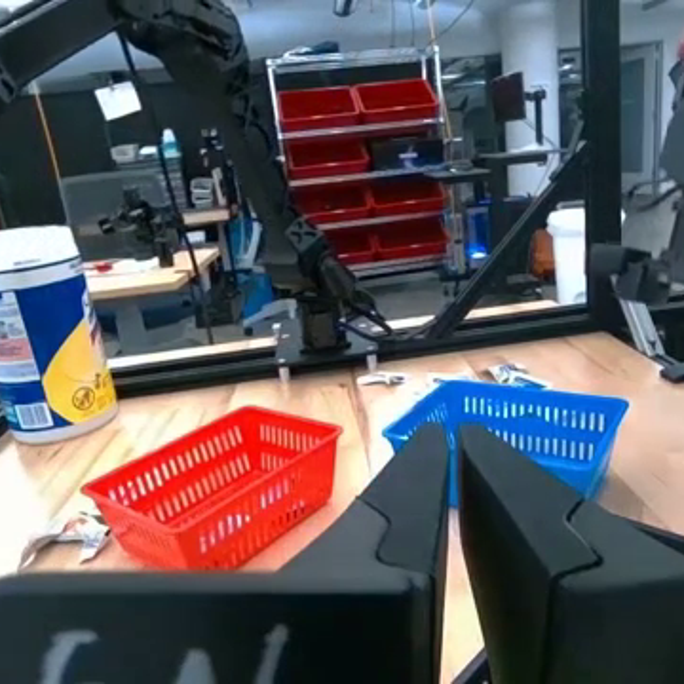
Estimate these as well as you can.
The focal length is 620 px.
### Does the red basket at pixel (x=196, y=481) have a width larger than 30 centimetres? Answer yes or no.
No.

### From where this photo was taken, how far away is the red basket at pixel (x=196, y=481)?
476 millimetres.

